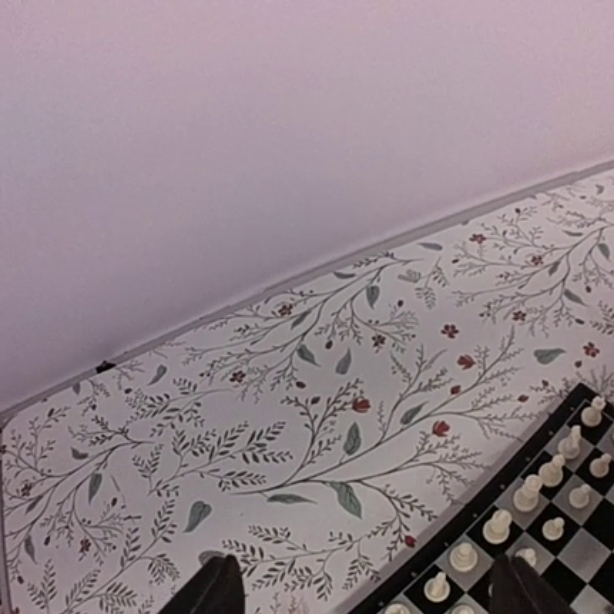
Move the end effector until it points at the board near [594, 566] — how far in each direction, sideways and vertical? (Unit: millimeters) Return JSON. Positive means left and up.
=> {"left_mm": -166, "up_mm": -194}
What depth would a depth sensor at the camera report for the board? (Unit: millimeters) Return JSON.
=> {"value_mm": 300}
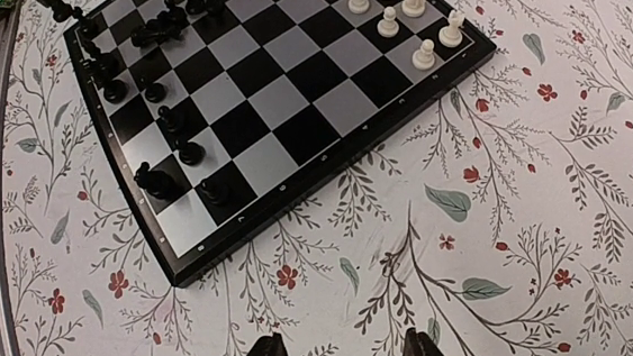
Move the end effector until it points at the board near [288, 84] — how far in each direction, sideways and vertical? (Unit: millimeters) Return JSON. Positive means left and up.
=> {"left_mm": 34, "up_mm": 20}
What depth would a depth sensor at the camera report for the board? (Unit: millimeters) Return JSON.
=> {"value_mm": 260}
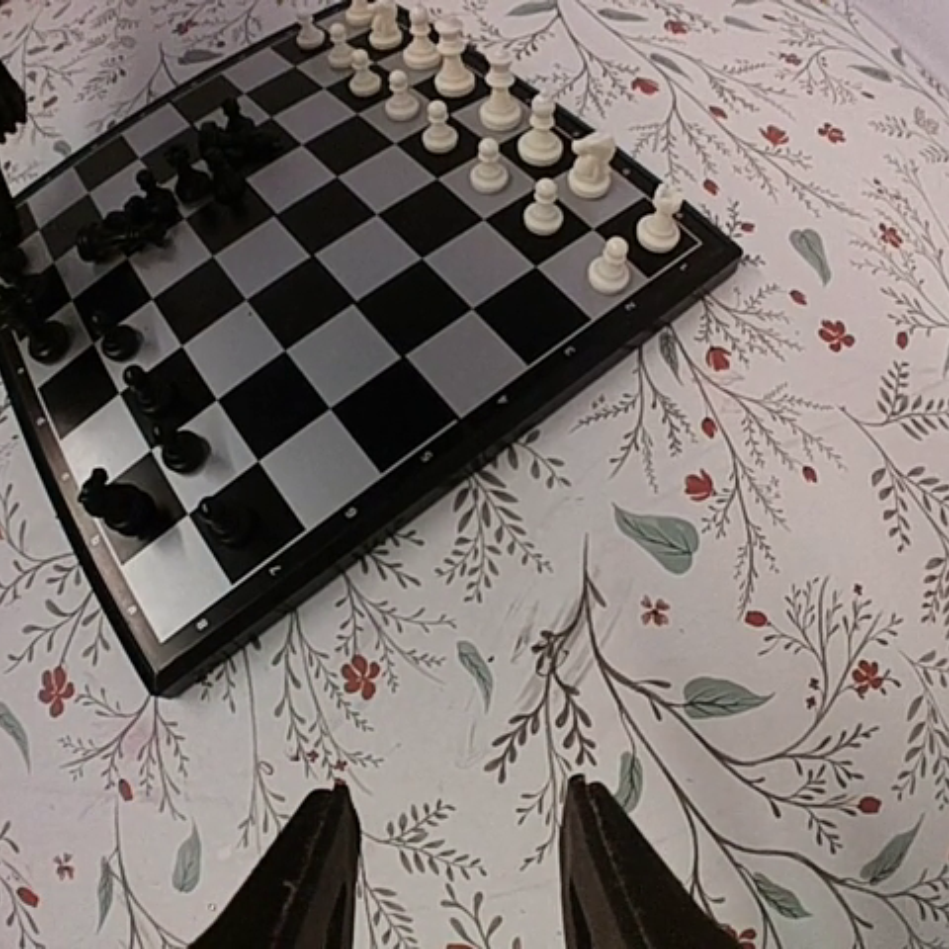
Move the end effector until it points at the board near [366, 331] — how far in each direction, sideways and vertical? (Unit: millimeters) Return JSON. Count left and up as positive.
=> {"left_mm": 30, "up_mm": 29}
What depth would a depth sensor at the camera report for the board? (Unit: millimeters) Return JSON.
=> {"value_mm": 247}
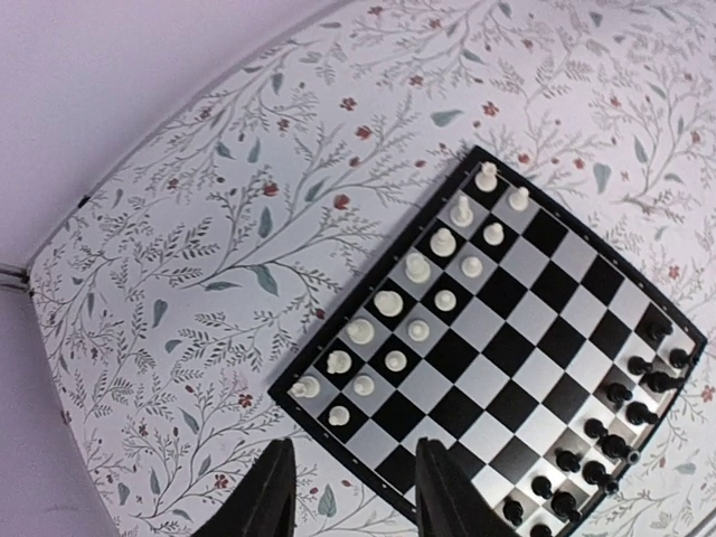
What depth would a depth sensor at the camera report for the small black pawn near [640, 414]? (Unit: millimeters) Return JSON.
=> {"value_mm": 228}
